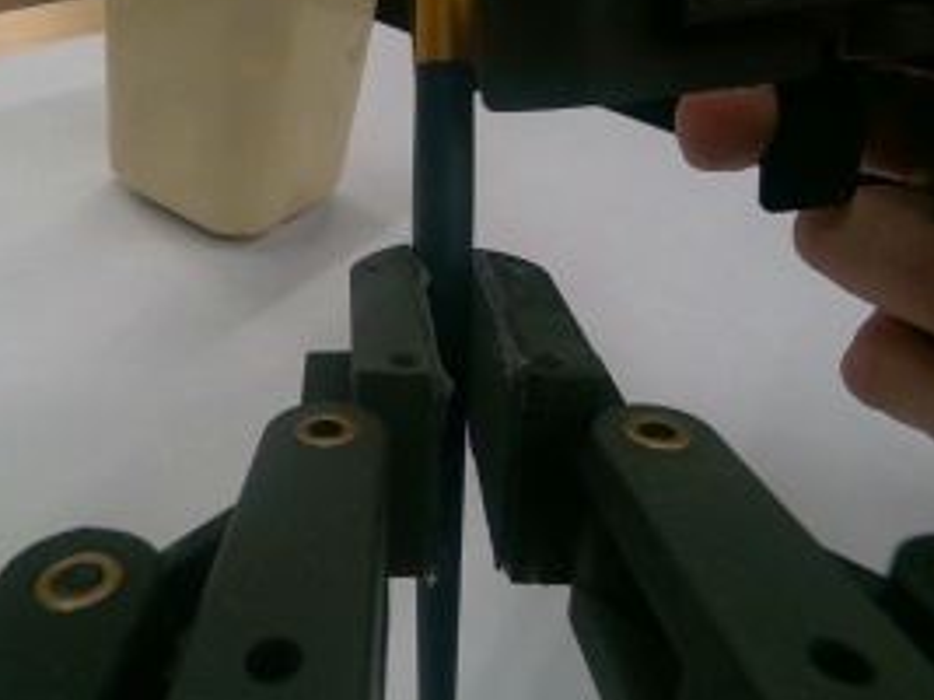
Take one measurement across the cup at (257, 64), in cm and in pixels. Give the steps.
Physical span ≈ 9.7 cm
Opposite edges: (110, 64), (362, 64)
Apparent span = 362 − 110 = 252 px
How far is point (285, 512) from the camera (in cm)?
6.1
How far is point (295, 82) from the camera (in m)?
0.27
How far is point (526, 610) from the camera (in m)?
0.21
